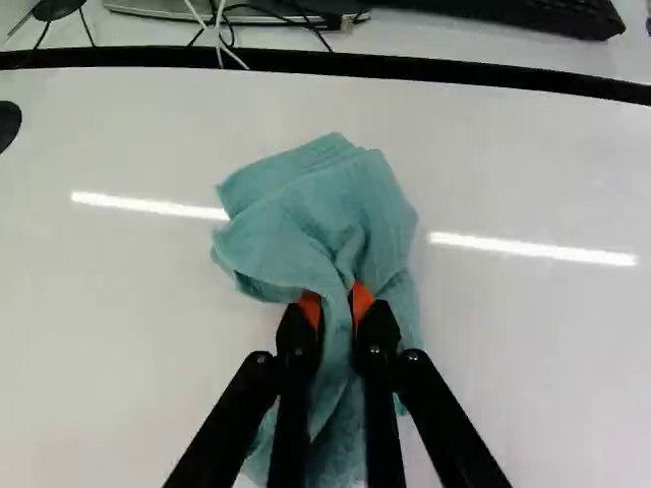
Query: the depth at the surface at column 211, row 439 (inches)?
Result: 3.5
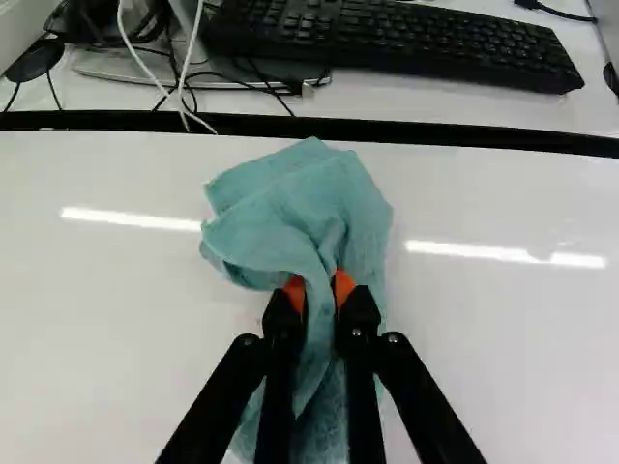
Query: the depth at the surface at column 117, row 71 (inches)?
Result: 11.0
